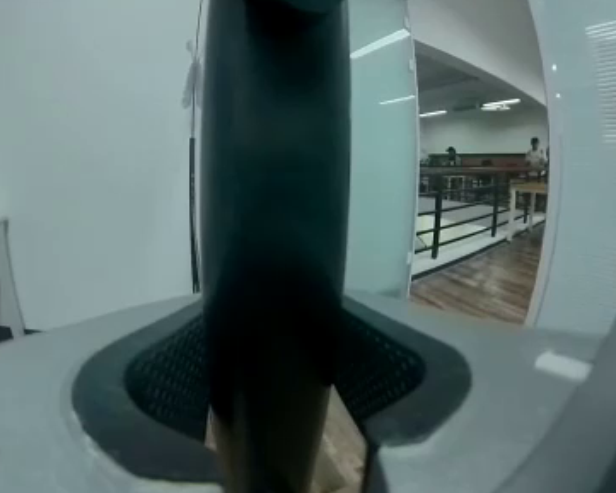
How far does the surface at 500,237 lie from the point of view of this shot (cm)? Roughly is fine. 318cm
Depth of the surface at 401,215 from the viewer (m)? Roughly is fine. 1.80m
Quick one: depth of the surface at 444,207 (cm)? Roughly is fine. 272cm
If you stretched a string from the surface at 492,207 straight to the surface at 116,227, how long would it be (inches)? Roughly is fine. 160in
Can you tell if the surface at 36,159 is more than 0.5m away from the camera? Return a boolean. true
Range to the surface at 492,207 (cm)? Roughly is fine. 321cm
